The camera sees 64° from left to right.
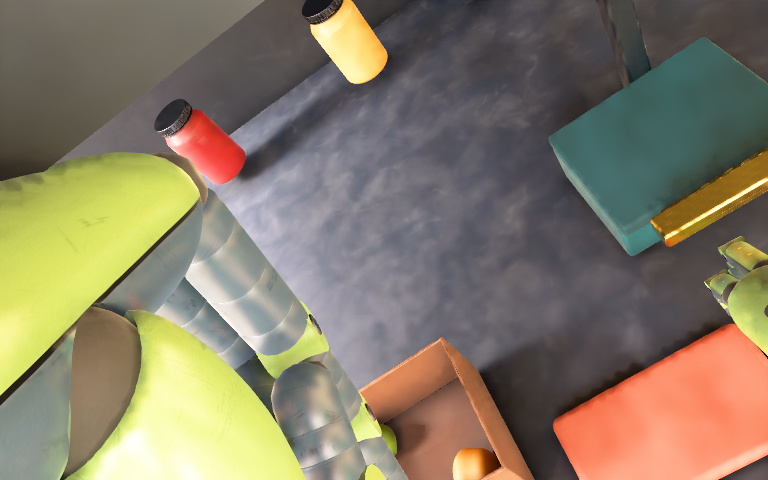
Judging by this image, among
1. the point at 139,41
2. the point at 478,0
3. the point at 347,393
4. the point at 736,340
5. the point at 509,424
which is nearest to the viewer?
the point at 139,41

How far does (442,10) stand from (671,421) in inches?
25.33

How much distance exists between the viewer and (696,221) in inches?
17.17

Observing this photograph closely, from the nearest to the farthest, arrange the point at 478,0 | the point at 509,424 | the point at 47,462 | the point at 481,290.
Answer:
the point at 47,462
the point at 509,424
the point at 481,290
the point at 478,0

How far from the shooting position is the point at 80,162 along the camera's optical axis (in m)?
0.102

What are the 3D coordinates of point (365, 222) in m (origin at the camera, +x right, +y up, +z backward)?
(-0.022, 0.021, -0.738)

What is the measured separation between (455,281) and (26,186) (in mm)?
556

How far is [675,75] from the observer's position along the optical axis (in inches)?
21.31

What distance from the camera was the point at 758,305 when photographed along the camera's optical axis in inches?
13.04

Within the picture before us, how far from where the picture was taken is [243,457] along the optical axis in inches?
3.22

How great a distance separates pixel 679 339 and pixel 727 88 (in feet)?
0.689

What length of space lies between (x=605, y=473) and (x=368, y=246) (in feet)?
1.174

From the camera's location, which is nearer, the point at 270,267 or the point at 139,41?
the point at 139,41

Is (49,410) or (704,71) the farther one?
(704,71)

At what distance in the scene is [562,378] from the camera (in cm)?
52.1

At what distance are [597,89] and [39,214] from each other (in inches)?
26.08

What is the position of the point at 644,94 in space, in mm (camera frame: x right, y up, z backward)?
(230, 129, -548)

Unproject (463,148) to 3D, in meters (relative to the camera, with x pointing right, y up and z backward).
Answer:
(0.092, 0.106, -0.719)

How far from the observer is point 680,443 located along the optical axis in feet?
1.435

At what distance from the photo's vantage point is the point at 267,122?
96.5 cm

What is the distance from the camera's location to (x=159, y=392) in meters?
0.076

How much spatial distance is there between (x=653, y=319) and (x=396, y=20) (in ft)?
2.005

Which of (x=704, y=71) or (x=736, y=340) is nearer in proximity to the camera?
(x=736, y=340)
